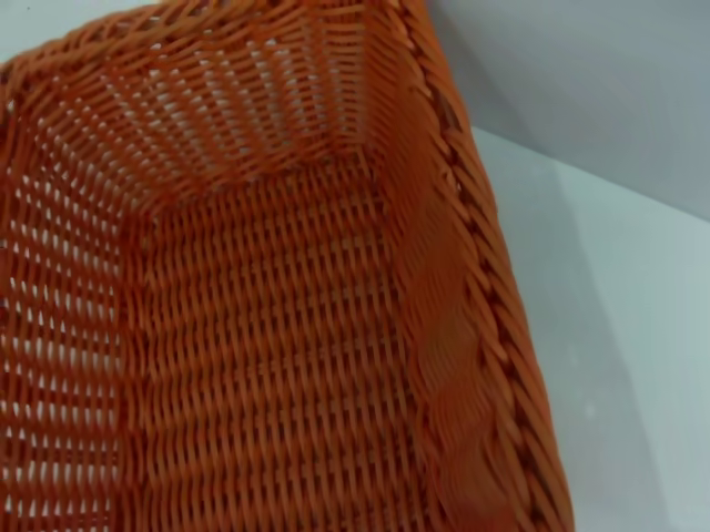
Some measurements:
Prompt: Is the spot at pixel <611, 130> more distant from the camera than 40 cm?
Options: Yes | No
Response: No

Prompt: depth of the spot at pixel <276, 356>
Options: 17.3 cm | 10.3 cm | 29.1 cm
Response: 29.1 cm

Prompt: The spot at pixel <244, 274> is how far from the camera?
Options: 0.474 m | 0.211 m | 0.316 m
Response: 0.316 m

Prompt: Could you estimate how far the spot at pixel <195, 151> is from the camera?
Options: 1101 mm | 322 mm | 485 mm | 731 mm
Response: 322 mm

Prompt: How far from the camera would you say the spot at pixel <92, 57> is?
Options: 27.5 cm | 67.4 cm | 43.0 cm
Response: 27.5 cm

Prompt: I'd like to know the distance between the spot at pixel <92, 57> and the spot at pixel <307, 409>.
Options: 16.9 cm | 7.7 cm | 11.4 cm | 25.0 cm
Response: 16.9 cm

